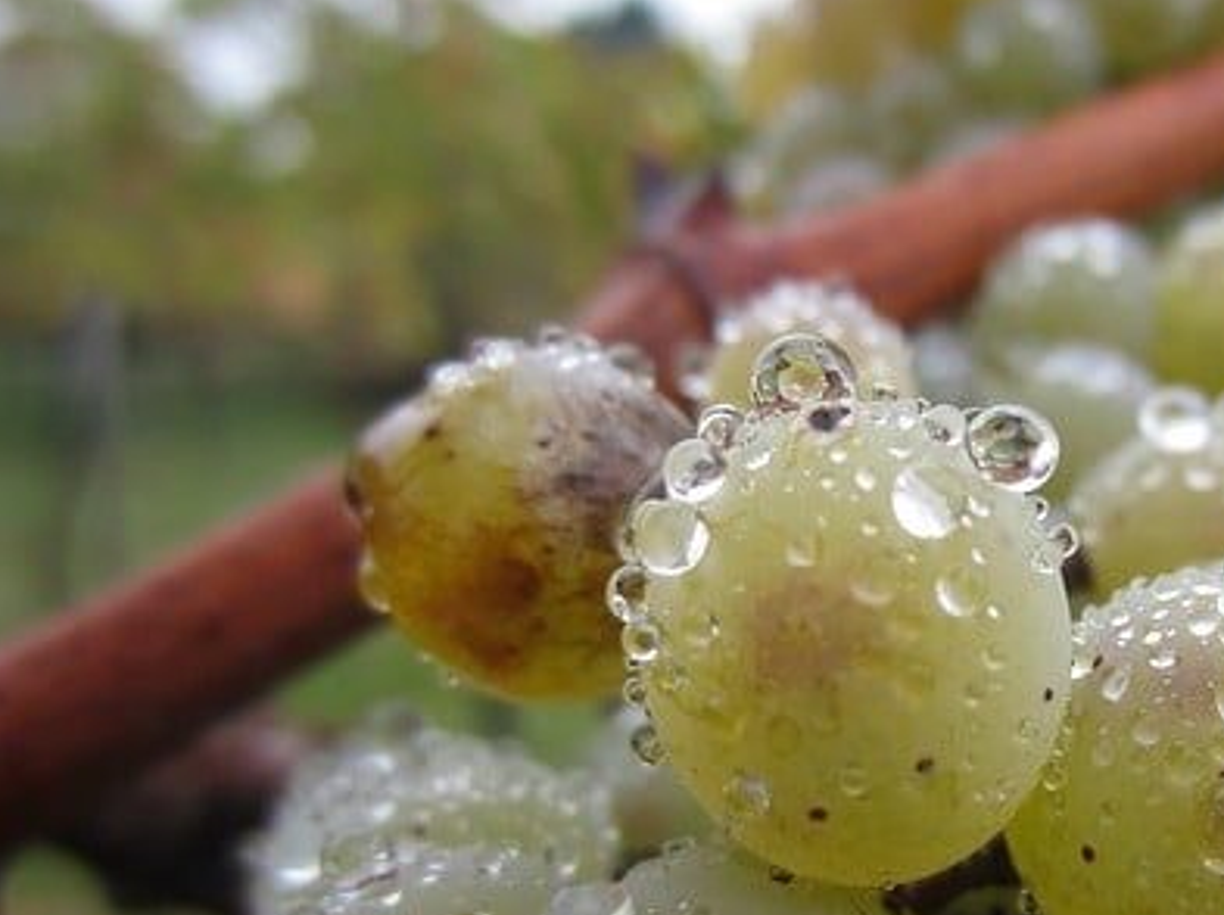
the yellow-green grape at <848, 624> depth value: 6.9 cm
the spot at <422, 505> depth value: 8.1 cm
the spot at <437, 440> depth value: 8.1 cm
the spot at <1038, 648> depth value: 7.1 cm
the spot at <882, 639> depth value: 6.9 cm
